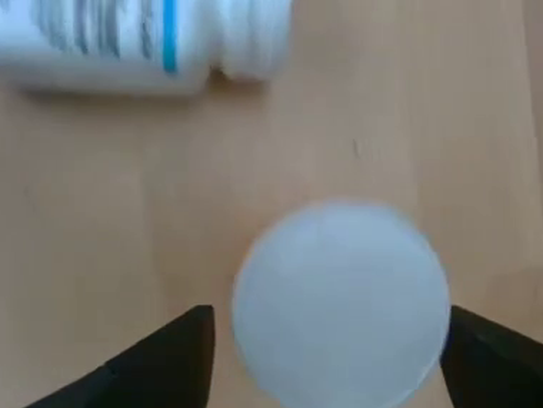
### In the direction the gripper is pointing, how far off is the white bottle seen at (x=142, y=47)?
Roughly 26 mm.

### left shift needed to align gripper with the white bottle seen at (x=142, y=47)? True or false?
True.

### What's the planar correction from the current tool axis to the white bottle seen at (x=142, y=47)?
43 mm left / 64 mm up.

